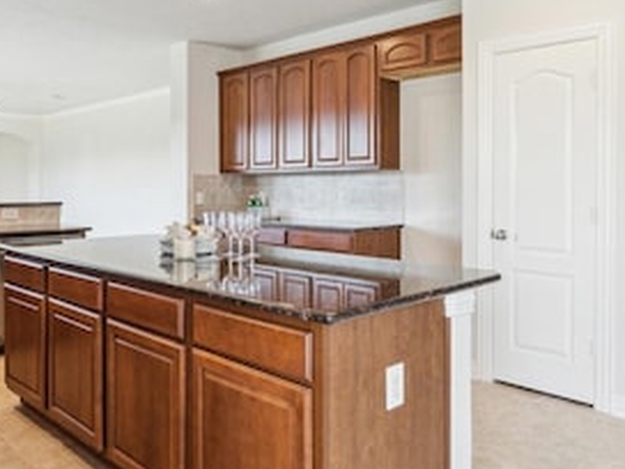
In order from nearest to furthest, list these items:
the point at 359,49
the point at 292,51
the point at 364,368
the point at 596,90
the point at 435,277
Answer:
1. the point at 364,368
2. the point at 435,277
3. the point at 596,90
4. the point at 359,49
5. the point at 292,51

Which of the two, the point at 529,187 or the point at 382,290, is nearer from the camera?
the point at 382,290

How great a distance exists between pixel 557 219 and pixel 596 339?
0.66 meters

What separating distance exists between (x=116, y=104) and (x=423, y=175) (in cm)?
626

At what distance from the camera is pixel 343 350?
1.66m

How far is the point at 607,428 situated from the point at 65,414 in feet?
8.53

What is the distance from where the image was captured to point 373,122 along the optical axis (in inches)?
185

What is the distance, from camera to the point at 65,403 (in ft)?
9.29

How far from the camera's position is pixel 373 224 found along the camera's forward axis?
5.17m

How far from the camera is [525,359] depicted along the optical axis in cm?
359

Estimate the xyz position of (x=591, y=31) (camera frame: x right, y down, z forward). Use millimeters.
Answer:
(1495, -1097, 3123)

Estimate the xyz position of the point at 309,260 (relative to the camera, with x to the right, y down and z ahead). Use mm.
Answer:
(-14, 104, 2675)

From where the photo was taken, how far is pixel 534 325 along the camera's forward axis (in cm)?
351

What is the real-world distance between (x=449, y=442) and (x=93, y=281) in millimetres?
1529

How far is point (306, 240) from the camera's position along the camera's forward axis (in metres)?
4.99

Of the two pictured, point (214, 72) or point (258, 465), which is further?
point (214, 72)

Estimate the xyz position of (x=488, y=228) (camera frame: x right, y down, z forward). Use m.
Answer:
(1.06, -0.05, 3.62)

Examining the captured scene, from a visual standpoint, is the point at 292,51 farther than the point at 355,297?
Yes

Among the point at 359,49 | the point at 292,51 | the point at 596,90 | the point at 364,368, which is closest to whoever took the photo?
the point at 364,368

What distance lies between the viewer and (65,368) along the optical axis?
9.21 ft

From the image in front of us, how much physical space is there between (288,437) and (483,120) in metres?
2.49

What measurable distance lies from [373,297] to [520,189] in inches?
81.0

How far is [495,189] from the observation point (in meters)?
3.58
